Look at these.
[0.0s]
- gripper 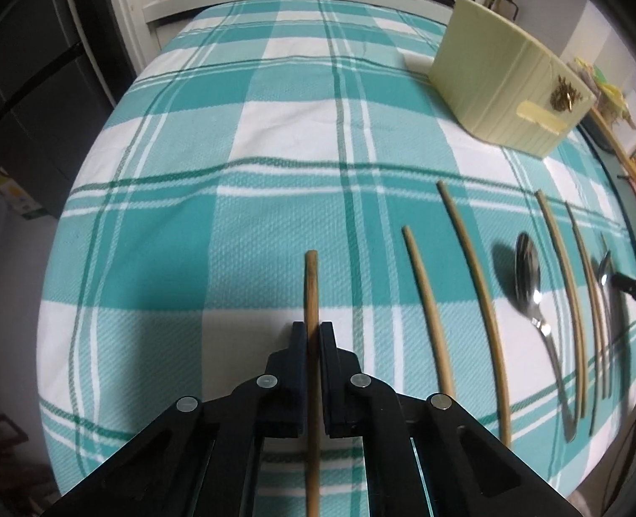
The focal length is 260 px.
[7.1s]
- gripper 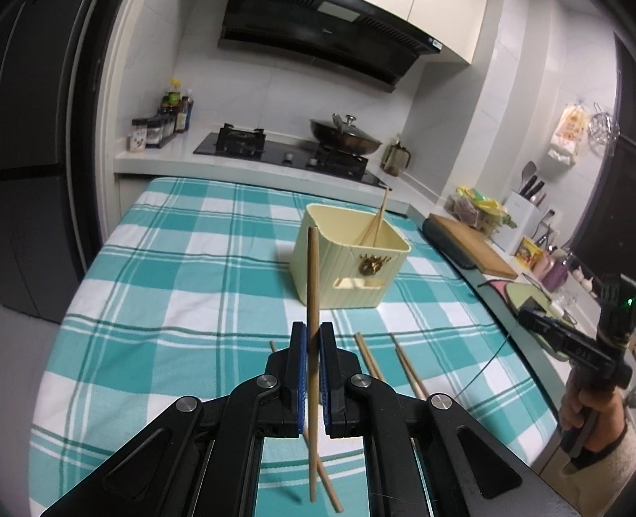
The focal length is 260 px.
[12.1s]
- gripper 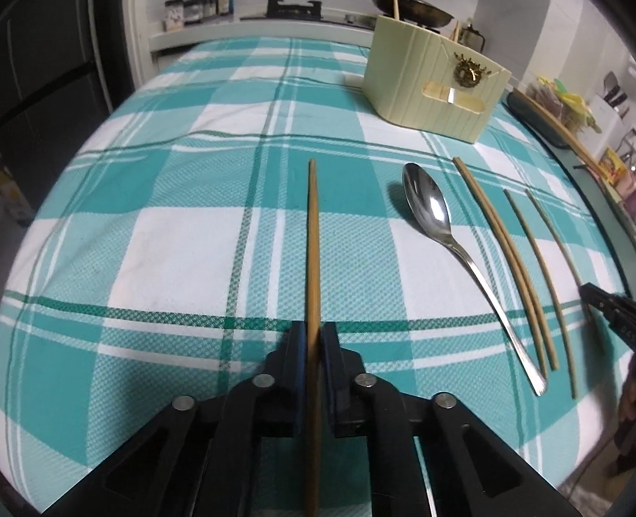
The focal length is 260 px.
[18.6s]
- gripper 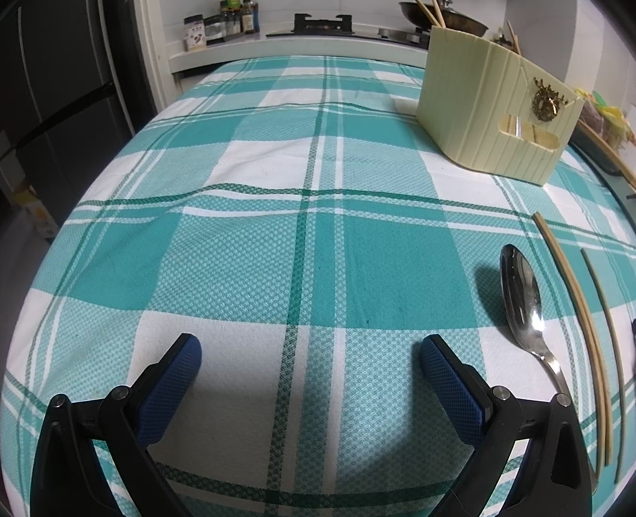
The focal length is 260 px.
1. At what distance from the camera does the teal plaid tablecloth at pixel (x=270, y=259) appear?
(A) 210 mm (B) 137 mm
B
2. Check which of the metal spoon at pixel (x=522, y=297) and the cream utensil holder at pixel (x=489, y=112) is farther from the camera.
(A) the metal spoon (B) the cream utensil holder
B
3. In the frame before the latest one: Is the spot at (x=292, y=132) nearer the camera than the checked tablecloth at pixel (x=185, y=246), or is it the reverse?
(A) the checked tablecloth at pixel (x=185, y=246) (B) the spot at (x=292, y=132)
A
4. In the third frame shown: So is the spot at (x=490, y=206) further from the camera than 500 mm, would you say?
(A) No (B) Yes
A
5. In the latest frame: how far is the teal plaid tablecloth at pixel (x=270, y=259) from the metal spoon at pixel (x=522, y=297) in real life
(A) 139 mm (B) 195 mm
A
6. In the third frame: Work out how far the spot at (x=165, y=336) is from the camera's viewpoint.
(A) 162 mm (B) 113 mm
B
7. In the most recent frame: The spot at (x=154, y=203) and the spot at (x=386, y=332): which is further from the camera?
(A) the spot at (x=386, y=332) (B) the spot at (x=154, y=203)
B
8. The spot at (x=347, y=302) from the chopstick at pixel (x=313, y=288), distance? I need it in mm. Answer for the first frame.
20 mm.
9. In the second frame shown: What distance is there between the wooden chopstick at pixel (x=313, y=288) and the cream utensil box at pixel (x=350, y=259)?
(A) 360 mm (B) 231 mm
B
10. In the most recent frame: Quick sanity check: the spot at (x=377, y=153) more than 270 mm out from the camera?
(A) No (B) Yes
A
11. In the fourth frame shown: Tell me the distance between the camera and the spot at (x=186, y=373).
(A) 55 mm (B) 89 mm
B
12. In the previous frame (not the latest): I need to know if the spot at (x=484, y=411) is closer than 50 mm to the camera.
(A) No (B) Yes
A
